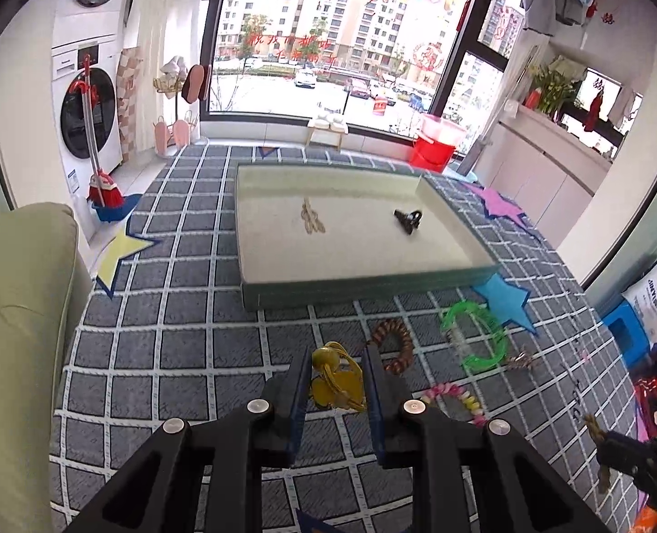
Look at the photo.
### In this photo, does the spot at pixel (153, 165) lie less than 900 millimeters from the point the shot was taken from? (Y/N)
N

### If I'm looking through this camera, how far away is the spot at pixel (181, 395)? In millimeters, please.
~160 millimeters

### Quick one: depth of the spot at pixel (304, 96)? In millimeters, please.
~1758 millimeters

